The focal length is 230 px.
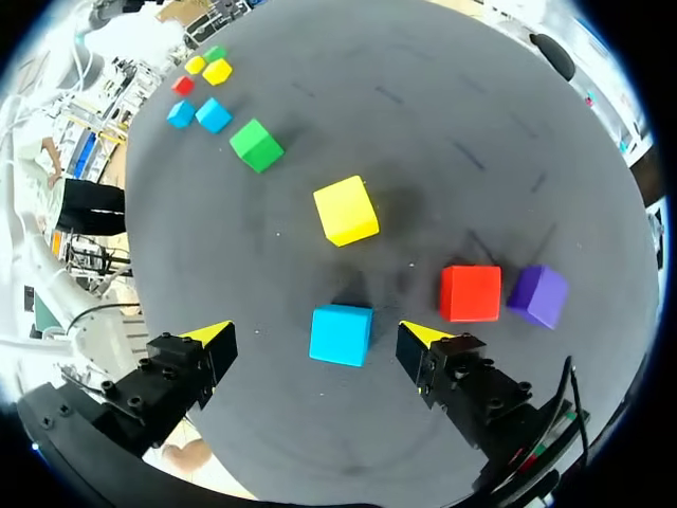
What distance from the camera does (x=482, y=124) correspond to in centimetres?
13.2

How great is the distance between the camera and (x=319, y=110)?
0.587ft

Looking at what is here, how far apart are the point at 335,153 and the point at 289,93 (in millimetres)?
105

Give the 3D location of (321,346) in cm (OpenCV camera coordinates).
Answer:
(-0.2, 5.5, 11.4)

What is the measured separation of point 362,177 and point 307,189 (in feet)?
0.140

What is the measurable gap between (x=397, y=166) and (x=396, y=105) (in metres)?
0.065

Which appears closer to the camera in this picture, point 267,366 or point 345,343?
point 345,343

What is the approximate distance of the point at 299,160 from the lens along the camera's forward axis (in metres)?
0.175

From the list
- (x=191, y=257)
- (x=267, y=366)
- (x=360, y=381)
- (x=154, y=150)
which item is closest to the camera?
(x=360, y=381)

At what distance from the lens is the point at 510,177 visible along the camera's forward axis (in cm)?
12.1

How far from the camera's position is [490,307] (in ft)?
0.297

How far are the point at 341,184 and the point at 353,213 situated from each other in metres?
0.019

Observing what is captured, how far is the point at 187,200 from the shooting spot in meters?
0.213

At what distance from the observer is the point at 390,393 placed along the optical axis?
12.5 centimetres

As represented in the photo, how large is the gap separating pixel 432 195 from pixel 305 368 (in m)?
0.153

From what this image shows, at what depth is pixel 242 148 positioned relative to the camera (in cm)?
15.7

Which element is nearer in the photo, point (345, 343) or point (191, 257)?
point (345, 343)

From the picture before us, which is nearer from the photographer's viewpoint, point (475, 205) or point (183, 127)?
point (475, 205)

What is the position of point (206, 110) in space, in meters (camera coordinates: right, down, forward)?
(-0.132, -0.153, 0.192)

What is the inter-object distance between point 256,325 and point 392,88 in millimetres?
238

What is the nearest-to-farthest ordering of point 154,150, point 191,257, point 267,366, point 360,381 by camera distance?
1. point 360,381
2. point 267,366
3. point 191,257
4. point 154,150

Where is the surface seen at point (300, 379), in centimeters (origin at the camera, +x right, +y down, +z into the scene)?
(-1.7, 9.9, 14.5)

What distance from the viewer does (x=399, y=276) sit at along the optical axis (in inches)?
5.42
